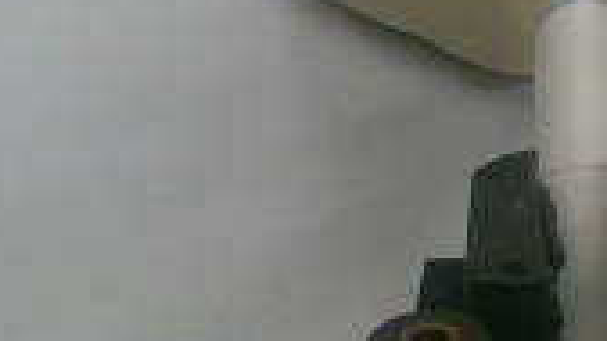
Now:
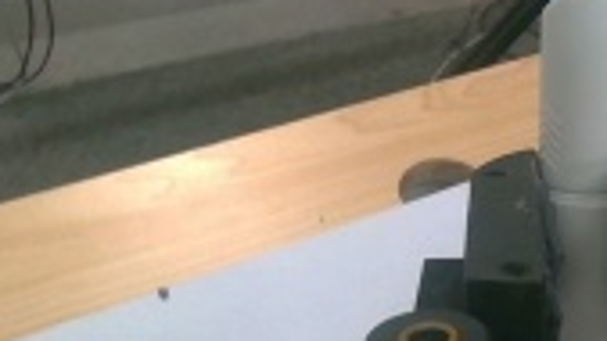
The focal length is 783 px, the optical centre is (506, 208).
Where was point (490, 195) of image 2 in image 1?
on the gripper
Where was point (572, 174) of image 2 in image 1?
moved
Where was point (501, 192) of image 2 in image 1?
on the gripper
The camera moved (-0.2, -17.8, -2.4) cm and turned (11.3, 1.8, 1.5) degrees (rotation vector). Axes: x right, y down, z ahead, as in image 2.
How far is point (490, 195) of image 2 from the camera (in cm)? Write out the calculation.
In image 1: it moves with the camera, so can't triangulate
Depth ≈ 9.9 cm
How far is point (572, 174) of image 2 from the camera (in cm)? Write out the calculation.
In image 1: it moved, so can't triangulate
Depth ≈ 10.5 cm
